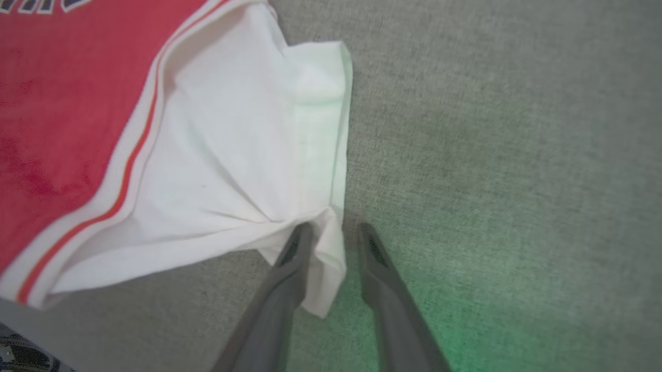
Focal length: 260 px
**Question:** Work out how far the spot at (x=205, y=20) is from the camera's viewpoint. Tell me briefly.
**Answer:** About 100 millimetres.

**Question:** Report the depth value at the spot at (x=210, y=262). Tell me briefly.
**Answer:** It's about 106 millimetres away.

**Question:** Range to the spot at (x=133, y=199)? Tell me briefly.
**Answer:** Approximately 102 millimetres.

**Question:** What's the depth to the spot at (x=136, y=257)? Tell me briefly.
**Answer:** Estimated at 101 millimetres.

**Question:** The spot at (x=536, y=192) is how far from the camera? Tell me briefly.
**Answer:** It's roughly 92 millimetres from the lens.

